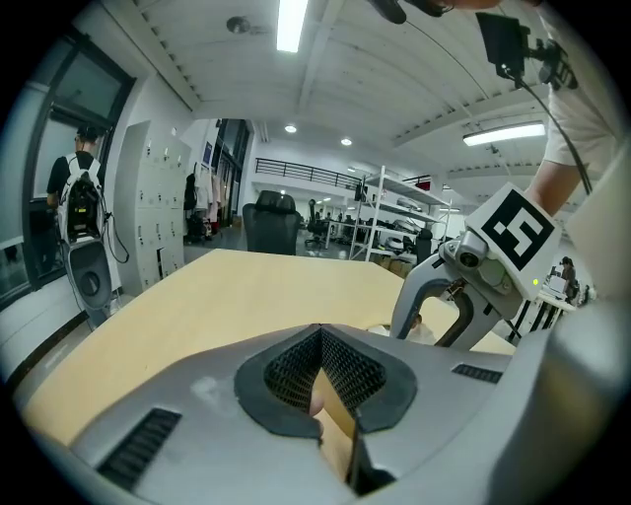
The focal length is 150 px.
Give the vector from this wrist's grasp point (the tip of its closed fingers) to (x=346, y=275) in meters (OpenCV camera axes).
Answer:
(0.119, 0.058, 0.579)

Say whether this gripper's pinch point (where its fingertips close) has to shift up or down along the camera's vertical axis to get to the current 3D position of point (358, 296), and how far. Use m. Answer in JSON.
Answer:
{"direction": "down", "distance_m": 0.104}

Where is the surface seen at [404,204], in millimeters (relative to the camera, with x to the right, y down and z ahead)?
(1571, -872, 2474)

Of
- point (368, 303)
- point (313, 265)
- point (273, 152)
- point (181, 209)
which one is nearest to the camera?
point (368, 303)

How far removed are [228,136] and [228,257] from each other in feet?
16.989

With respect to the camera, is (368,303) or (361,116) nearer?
(368,303)

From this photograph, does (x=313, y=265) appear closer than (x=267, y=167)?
Yes

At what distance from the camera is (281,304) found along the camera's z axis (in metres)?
0.391

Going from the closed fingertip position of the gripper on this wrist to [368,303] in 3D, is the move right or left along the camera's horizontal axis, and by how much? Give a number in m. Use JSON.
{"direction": "right", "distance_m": 0.154}

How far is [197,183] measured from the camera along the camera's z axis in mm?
2016

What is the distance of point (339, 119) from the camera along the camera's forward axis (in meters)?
2.064

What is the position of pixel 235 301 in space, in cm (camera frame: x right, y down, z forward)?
(-22.4, 13.2, 35.6)

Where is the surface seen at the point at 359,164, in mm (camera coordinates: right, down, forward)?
(1500, -3300, 5055)

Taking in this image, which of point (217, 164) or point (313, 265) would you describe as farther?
point (217, 164)

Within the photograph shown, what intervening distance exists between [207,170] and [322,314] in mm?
3281

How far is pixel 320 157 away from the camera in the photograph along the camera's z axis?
4.783 m

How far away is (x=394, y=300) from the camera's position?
19.86 inches

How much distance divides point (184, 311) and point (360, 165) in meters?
6.178

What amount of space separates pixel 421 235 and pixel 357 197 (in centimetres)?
131.5

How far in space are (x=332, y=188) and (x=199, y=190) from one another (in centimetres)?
407.6

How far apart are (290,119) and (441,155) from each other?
3.048 metres

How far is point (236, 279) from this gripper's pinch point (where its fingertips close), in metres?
0.467

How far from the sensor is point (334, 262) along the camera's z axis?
2.855 ft

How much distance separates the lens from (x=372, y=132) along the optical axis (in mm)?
2267

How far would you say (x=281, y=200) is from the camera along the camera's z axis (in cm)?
119.9

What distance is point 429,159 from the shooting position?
8.537 feet

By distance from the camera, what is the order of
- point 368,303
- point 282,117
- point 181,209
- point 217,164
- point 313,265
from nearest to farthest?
point 368,303
point 313,265
point 181,209
point 282,117
point 217,164
